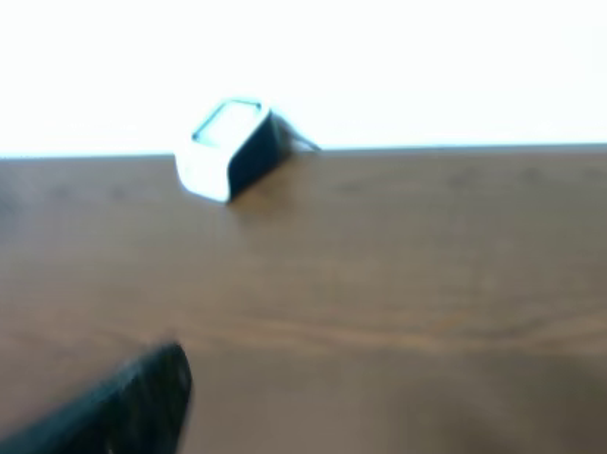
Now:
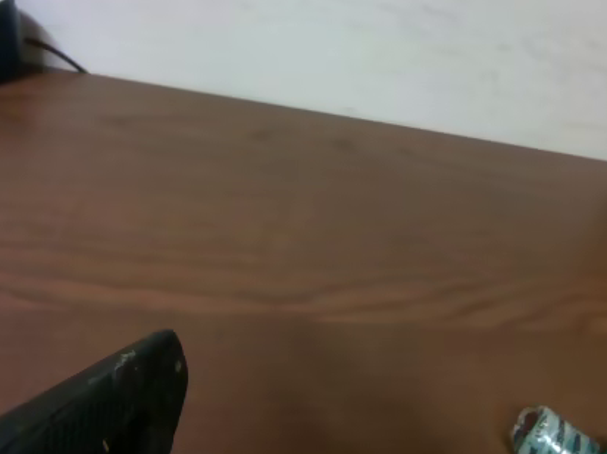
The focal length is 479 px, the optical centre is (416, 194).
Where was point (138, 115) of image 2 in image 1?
[361, 180]
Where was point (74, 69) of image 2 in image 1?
[312, 149]
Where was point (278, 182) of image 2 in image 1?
[476, 225]
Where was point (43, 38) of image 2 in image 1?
[291, 132]
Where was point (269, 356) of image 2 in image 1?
[489, 386]
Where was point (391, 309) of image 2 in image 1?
[592, 340]
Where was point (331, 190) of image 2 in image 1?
[523, 225]
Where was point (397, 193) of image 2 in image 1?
[586, 219]
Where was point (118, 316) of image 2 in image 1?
[375, 355]
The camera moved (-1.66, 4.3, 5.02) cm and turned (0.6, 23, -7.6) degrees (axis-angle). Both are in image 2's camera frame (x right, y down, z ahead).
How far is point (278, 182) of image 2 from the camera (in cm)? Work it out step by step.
Match in image 1: (476, 225)
Lens distortion: small
Without the rotation = (476, 225) rotated by (-0.6, -23, 7.6) degrees = (275, 226)
Shift in y = 226 − 182 = 44 px
Pixels from centre = 226 − 194 = 32 px
Depth = (focal length × move down − pixels from centre × move ahead) ÷ shift = (479 × 4.3 − 32 × 5.02) ÷ 44 = (2059.7 − 160.64) ÷ 44 = 1899.06 ÷ 44 = 43.2 cm
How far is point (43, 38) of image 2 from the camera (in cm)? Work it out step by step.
Match in image 1: (291, 132)
Lens distortion: small
Without the rotation = (291, 132) rotated by (-0.6, -23, 7.6) degrees = (60, 90)
Shift in y = 90 − 38 = 52 px
Pixels from centre = 90 − 194 = -104 px
Depth = (focal length × move down − pixels from centre × move ahead) ÷ shift = (479 × 4.3 − (-104) × 5.02) ÷ 52 = (2059.7 − (-522.08)) ÷ 52 = 2581.78 ÷ 52 = 49.6 cm
